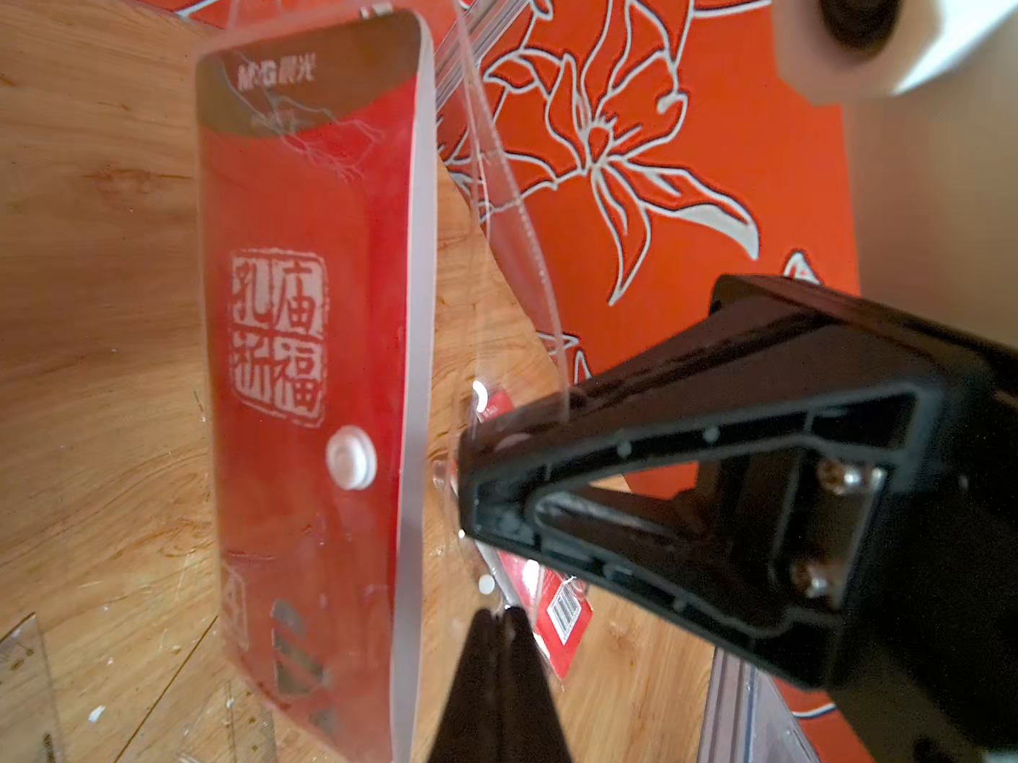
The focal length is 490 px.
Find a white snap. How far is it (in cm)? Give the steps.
Position in the image: (348, 447)
Edges: (348, 425), (353, 490)
Span in pixels = sqrt((353 - 348)**2 + (490 - 425)**2) = 65 px
Physical span ~ 1.2 cm
Distance = focal length * physical span / span in pixels = 490 * 1.2 / 65 = 9.0 cm
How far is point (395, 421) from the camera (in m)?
0.090
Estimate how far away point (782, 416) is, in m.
0.088
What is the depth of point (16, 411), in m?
0.204
